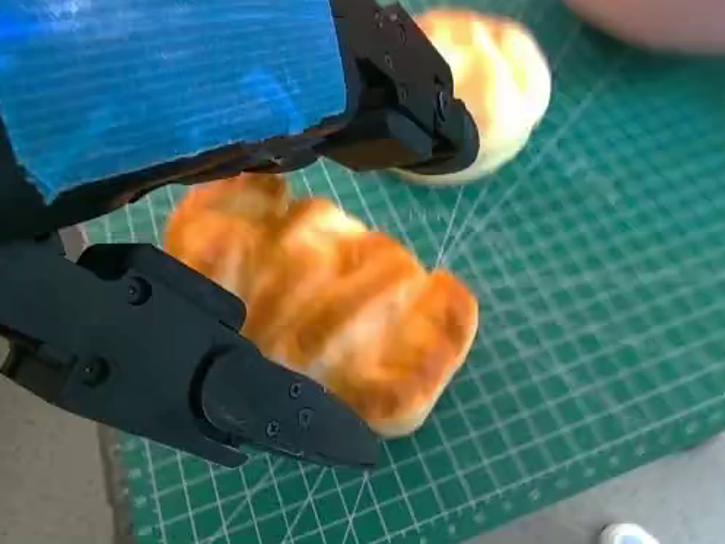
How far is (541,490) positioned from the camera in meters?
0.18

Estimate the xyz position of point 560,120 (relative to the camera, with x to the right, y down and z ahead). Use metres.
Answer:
(0.092, -0.070, 0.266)

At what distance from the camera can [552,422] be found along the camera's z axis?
0.20 m

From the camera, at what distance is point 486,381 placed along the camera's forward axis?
0.670 feet

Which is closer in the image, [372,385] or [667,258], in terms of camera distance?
[372,385]

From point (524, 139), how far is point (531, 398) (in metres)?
0.11

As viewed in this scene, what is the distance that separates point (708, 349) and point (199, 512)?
18.7 cm

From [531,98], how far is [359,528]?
0.575 ft

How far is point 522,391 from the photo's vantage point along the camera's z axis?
0.20 metres

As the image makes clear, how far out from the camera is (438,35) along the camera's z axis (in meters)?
0.23

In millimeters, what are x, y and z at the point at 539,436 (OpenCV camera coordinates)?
(60, 56, 193)

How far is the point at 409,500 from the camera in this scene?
0.606 ft

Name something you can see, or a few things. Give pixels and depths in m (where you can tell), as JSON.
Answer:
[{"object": "bun", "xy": [486, 82], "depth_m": 0.225}, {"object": "bread", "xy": [320, 301]}]

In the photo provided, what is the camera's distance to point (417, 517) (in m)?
0.18

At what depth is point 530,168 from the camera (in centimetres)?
25.3

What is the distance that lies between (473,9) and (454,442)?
0.769 ft

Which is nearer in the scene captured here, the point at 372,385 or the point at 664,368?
the point at 372,385
